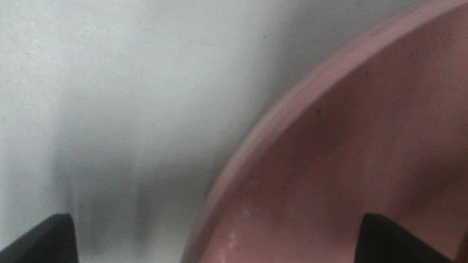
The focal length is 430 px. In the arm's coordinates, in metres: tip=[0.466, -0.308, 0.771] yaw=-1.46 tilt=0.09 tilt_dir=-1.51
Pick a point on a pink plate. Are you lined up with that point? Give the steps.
Pink plate: pixel (300, 229)
Where the gripper would land: (213, 237)
Offset right in the picture ~ 0.025 m
Offset up in the picture ~ 0.001 m
Picture right, in the arm's axes = (cos(yaw), sin(yaw)) = (cos(-1.46), sin(-1.46)) = (0.111, -0.994)
Picture up, in the arm's axes = (-sin(yaw), cos(yaw)) = (0.994, 0.111)
Move = offset right * picture right + offset up * picture up = 0.025 * (0.111, -0.994) + 0.001 * (0.994, 0.111) = (0.004, -0.025) m
New position = tip + move = (0.466, -0.308) + (0.004, -0.025) = (0.470, -0.333) m
Distance to move = sqrt(0.004**2 + (-0.025)**2) = 0.025 m
Lined up (within 0.02 m)? 0.025 >= 0.02, so no
